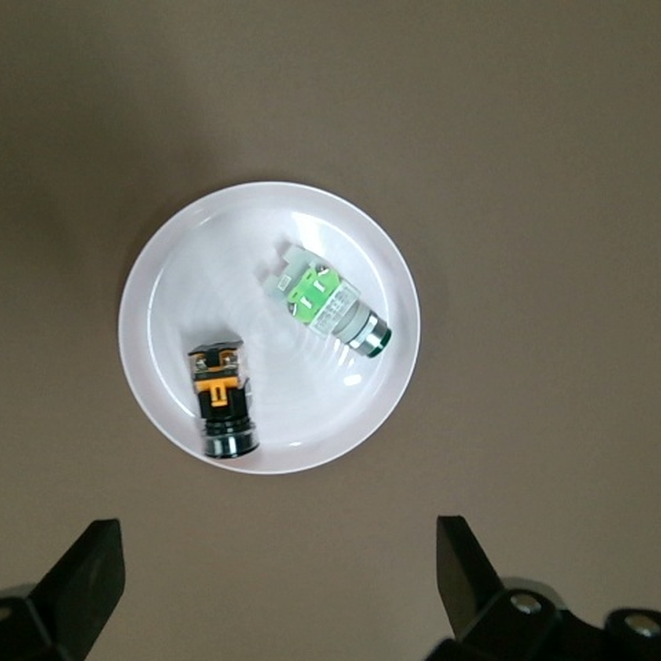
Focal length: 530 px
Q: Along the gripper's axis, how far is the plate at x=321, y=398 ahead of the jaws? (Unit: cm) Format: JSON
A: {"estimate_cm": 19.1}
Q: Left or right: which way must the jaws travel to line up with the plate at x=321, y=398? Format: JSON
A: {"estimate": "right"}
